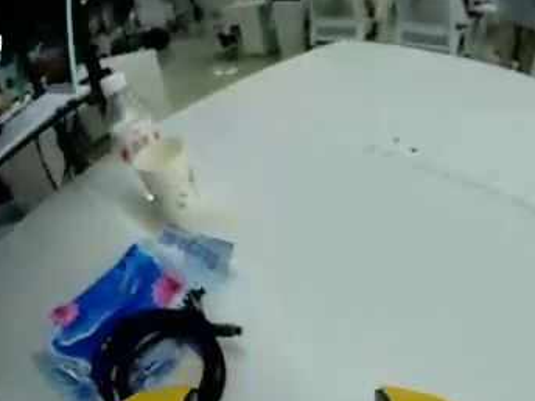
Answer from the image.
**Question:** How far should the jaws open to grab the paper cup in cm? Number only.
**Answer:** 5.3

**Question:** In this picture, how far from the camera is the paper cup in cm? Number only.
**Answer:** 34.5

